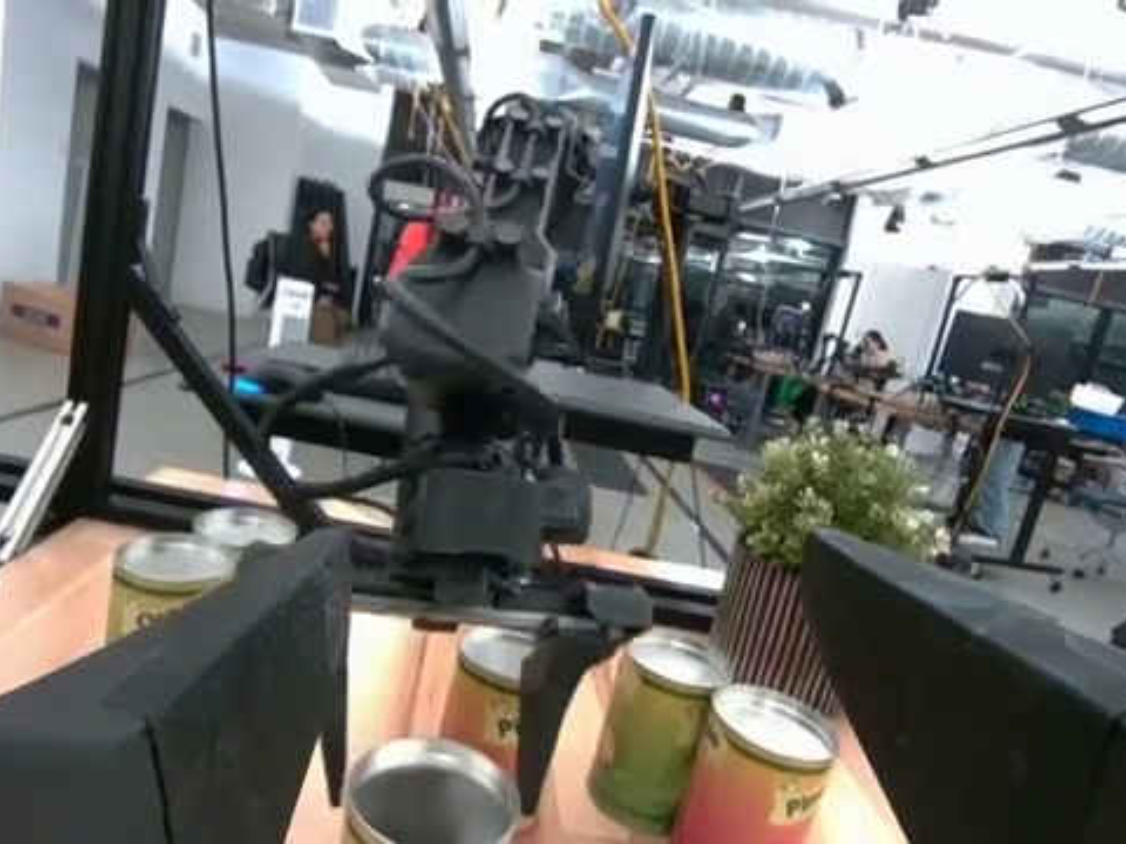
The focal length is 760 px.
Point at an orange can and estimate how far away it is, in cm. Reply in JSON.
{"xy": [768, 746], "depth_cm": 37.7}
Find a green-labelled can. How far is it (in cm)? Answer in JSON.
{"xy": [674, 669], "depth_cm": 43.9}
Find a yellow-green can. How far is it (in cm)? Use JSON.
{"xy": [174, 566], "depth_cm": 43.0}
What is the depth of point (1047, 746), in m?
0.065
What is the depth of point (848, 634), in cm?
9.5
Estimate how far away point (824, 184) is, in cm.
503.7
